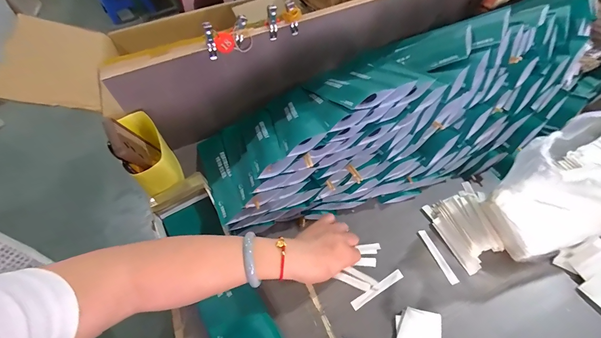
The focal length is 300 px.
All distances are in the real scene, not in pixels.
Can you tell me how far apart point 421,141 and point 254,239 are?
0.300 metres

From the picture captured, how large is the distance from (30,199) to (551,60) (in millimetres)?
2027

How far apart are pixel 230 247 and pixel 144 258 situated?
9.4 centimetres

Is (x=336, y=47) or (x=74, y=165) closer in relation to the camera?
(x=336, y=47)

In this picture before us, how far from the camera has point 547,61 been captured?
18.46 inches

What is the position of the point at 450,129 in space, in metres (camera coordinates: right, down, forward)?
(0.243, -0.064, 0.480)

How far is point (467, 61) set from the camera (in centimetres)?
45.6

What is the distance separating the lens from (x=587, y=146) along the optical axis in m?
0.464

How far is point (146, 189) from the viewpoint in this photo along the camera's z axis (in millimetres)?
498

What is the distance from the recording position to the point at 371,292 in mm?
449

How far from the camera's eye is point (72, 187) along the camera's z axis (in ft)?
4.894

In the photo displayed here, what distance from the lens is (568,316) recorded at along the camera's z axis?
16.73 inches

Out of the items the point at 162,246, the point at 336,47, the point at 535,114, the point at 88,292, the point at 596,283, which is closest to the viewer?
the point at 88,292

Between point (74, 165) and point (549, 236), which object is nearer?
point (549, 236)

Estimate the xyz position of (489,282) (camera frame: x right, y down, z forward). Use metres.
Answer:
(0.285, 0.171, 0.449)

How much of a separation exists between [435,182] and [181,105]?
0.529 metres

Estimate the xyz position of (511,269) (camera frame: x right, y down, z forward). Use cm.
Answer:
(32.7, 15.6, 45.9)

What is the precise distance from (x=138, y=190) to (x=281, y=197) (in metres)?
1.331

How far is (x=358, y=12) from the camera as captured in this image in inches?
23.19

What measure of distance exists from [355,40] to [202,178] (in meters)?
0.421

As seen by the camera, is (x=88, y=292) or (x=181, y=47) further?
(x=181, y=47)

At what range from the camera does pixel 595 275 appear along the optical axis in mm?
425

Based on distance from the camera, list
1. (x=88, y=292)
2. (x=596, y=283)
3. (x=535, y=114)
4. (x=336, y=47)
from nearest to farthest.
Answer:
(x=88, y=292), (x=596, y=283), (x=535, y=114), (x=336, y=47)
